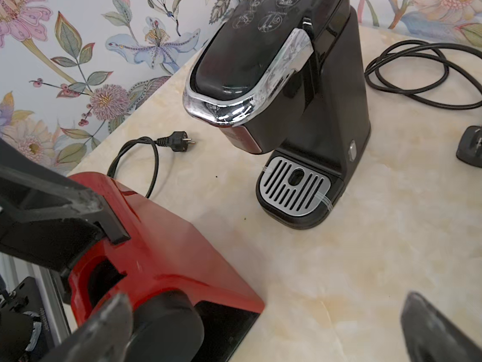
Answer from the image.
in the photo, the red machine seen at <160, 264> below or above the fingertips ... Above.
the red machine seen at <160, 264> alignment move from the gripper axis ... Left by 0.080 m; down by 0.079 m.
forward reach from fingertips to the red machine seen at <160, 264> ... 0.093 m.
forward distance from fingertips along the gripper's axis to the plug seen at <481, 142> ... 0.257 m.
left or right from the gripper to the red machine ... Left.
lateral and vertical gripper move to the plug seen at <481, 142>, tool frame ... Right by 0.262 m; down by 0.060 m.
